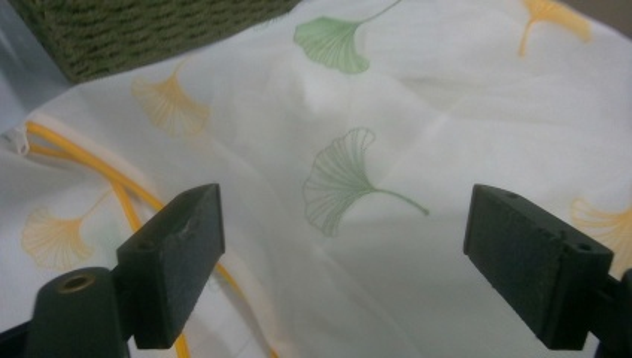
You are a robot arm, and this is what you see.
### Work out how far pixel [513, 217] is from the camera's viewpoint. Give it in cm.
Roughly 8.1 centimetres.

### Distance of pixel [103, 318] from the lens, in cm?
Roughly 5.1 centimetres.

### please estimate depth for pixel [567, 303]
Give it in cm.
Roughly 6.7 centimetres.

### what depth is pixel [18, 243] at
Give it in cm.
Roughly 19.6 centimetres.

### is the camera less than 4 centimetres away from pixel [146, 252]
No.

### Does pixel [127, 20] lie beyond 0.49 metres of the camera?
No.

